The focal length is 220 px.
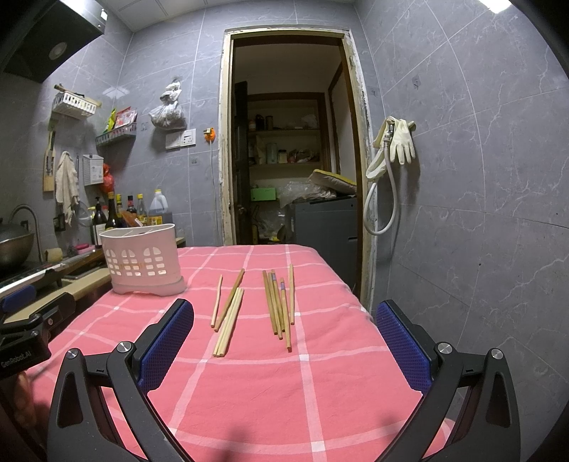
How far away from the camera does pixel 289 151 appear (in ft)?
7.387

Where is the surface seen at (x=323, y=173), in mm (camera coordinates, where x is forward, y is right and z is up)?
(1389, 269, 420)

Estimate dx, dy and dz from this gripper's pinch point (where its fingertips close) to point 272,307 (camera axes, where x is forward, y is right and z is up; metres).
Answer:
(0.186, -0.015, -0.068)

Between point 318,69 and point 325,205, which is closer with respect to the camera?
point 325,205

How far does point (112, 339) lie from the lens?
207mm

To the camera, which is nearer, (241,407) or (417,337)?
(417,337)

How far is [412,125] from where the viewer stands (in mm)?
715

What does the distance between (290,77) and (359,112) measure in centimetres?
146.8

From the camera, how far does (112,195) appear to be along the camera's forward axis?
81.2 centimetres

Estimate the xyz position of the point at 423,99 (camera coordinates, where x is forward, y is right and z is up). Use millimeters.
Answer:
(595, 552, 540)

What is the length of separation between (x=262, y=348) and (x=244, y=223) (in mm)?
1615

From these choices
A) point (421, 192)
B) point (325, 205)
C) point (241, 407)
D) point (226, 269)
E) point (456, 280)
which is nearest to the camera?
point (241, 407)

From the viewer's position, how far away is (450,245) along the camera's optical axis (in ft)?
1.940

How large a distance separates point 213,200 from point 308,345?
3.034 ft

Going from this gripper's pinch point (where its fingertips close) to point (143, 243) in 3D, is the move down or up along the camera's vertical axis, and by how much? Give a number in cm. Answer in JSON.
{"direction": "up", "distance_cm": 2.5}

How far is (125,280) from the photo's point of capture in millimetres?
356

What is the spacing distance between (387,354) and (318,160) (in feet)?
7.540

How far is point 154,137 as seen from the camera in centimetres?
94.1

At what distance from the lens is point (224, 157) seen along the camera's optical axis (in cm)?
99.8

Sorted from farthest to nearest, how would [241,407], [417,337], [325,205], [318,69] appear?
[318,69], [325,205], [241,407], [417,337]

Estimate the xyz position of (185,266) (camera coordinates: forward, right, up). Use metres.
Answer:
(0.514, -0.246, -0.072)

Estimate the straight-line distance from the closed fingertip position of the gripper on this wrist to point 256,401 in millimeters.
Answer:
105

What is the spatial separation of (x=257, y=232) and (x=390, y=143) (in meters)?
1.604

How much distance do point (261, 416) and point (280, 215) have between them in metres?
2.157

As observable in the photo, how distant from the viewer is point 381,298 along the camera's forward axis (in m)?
1.107

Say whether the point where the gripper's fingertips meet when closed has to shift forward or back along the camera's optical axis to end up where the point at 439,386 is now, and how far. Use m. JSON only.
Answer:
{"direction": "back", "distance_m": 0.087}

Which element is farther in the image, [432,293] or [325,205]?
[325,205]
